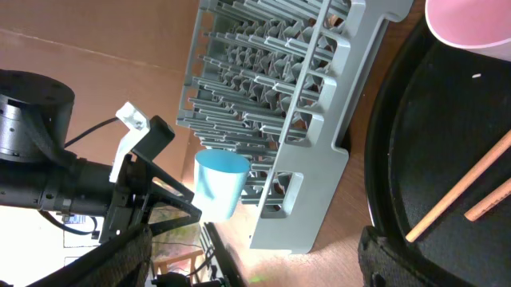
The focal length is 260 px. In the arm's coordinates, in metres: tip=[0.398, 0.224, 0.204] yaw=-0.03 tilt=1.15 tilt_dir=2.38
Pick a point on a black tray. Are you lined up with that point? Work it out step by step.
Black tray: pixel (441, 116)
Spot straight below the gripper: (484, 220)
Gap right in the image ≈ -0.017 m
Gap up in the image ≈ 0.091 m
Image right, in the arm's axes = (cos(yaw), sin(yaw)) = (cos(-0.03), sin(-0.03)) = (1.000, -0.030)
Image up, in the arm's axes = (-sin(yaw), cos(yaw)) = (0.030, 1.000)
Move = gap right × image right + gap up × image up = -0.017 × (1.000, -0.030) + 0.091 × (0.030, 1.000) = (-0.014, 0.092) m
Target = tip + move = (0.398, 0.224) + (-0.014, 0.092) = (0.384, 0.316) m
Length of the move = √((-0.014)² + 0.092²) = 0.093 m
Lined up (within 0.02 m)? 0.093 ≥ 0.02, so no
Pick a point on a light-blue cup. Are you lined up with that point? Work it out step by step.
Light-blue cup: pixel (222, 167)
Spot straight below the gripper: (484, 220)
Gap right in the image ≈ -0.192 m
Gap up in the image ≈ 0.052 m
Image right, in the arm's axes = (cos(yaw), sin(yaw)) = (cos(-0.03), sin(-0.03)) = (1.000, -0.030)
Image up, in the arm's axes = (-sin(yaw), cos(yaw)) = (0.030, 1.000)
Move = gap right × image right + gap up × image up = -0.192 × (1.000, -0.030) + 0.052 × (0.030, 1.000) = (-0.190, 0.058) m
Target = tip + move = (0.398, 0.224) + (-0.190, 0.058) = (0.208, 0.282) m
Length of the move = √((-0.190)² + 0.058²) = 0.199 m
Lined up (within 0.02 m)? 0.199 ≥ 0.02, so no
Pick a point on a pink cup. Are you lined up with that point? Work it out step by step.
Pink cup: pixel (469, 23)
Spot straight below the gripper: (484, 220)
Gap right in the image ≈ 0.037 m (as if seen from straight overhead; perspective puts the point's pixel left of the landing spot)
Gap up in the image ≈ 0.120 m
Image right, in the arm's axes = (cos(yaw), sin(yaw)) = (cos(-0.03), sin(-0.03)) = (1.000, -0.030)
Image up, in the arm's axes = (-sin(yaw), cos(yaw)) = (0.030, 1.000)
Move = gap right × image right + gap up × image up = 0.037 × (1.000, -0.030) + 0.120 × (0.030, 1.000) = (0.041, 0.119) m
Target = tip + move = (0.398, 0.224) + (0.041, 0.119) = (0.439, 0.343) m
Length of the move = √(0.041² + 0.119²) = 0.126 m
Lined up (within 0.02 m)? 0.126 ≥ 0.02, so no
